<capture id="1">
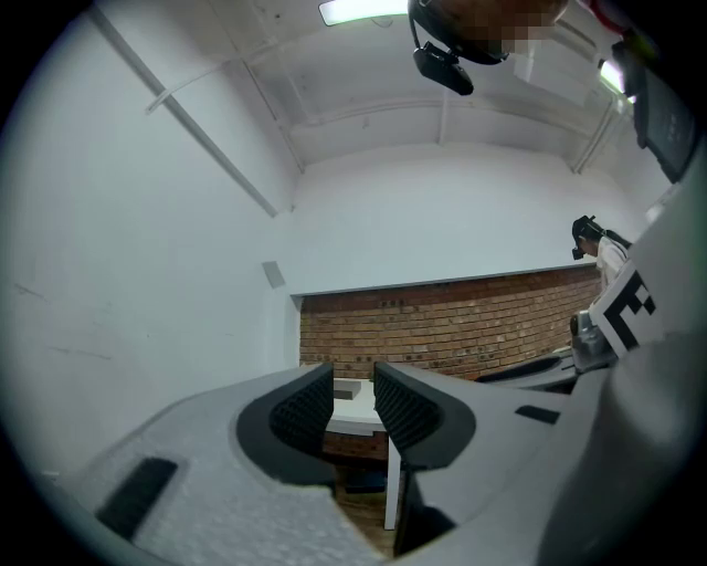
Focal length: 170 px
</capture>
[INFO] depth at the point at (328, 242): 1.4 metres.
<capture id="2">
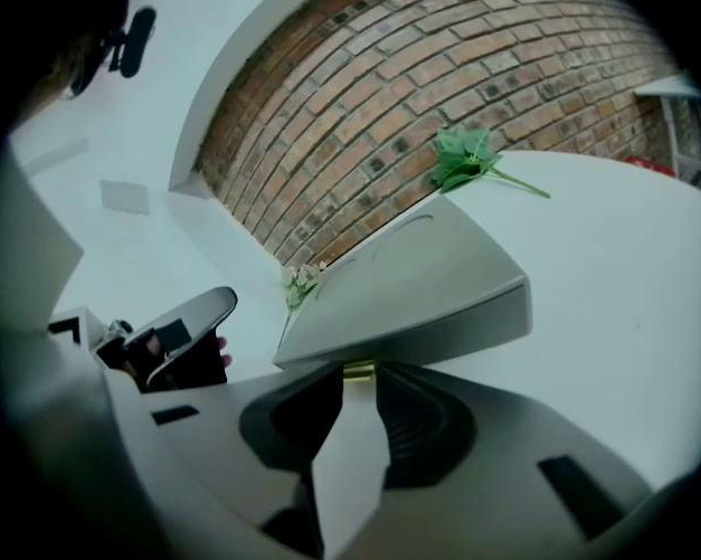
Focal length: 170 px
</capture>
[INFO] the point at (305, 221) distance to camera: 0.5 metres.
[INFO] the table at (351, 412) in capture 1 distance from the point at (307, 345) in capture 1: 0.8 metres.
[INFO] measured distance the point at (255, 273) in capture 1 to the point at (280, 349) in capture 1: 0.6 metres.
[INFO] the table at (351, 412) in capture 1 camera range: 0.6 metres.
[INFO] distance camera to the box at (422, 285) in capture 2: 0.1 metres.
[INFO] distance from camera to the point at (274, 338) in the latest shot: 0.4 metres.
